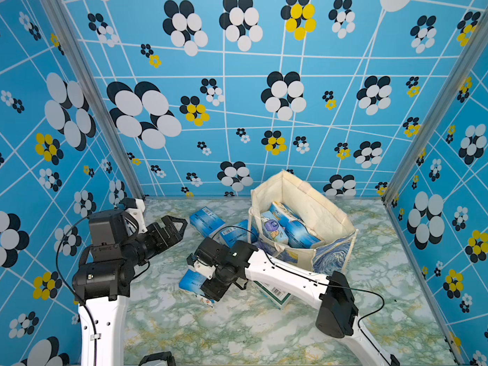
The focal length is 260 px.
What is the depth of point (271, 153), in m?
1.094
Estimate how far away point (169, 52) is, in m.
0.803
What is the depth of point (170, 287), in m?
0.946
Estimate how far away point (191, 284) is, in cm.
78.9
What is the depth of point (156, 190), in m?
1.244
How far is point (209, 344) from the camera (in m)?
0.825
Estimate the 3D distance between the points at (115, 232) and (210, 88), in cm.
63.7
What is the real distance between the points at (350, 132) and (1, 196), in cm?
108.5
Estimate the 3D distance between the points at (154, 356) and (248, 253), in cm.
38.3
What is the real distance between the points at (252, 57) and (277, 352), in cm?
93.2
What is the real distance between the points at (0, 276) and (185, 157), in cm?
71.6
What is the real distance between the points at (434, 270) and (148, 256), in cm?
98.9
